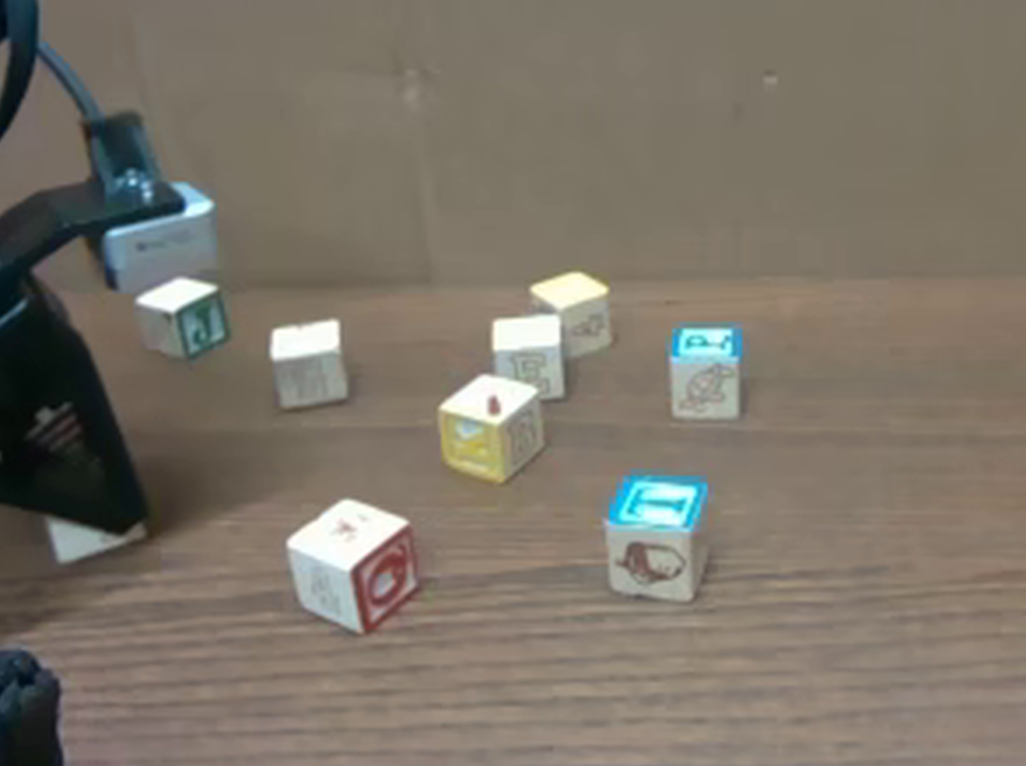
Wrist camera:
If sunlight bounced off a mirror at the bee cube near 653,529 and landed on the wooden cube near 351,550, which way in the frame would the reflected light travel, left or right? left
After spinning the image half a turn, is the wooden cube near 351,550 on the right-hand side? yes
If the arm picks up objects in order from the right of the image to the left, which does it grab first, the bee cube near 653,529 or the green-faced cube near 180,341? the bee cube
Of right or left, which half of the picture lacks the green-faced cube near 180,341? right
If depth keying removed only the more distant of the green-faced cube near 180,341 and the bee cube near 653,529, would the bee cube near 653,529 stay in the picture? yes
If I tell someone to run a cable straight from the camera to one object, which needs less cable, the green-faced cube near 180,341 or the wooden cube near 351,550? the wooden cube
